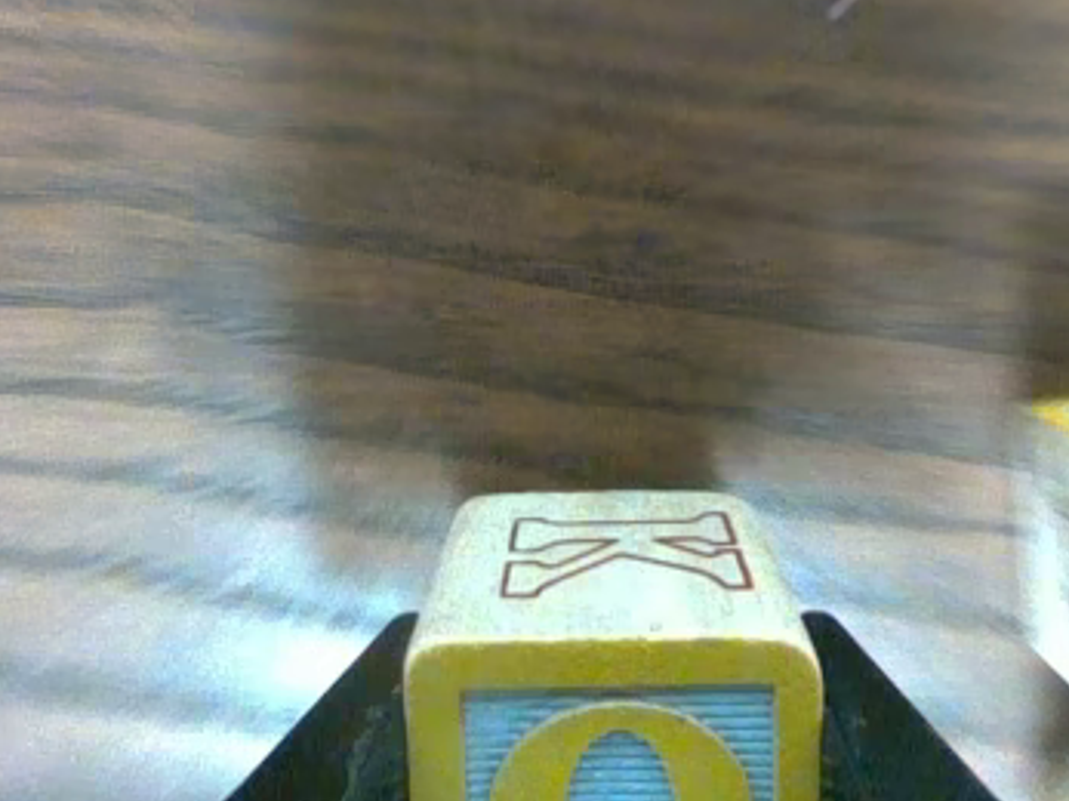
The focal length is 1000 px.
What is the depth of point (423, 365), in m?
0.115
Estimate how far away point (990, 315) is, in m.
0.116
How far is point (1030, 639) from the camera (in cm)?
12.2
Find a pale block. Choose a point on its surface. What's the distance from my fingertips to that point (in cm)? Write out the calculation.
Where the fingertips would meet: at (586, 674), depth ≈ 9.5 cm
Pale block: at (611, 673), depth ≈ 7.0 cm
Ahead = object depth - fingertip depth = 7.0 - 9.5 = -2.5 cm
Right of the fingertips ≈ 0.2 cm
Down from the fingertips ≈ -0.9 cm
Total distance = √(ahead² + right² + down²) = √((-2.5)² + 0.2² + (-0.9)²) = 2.7 cm
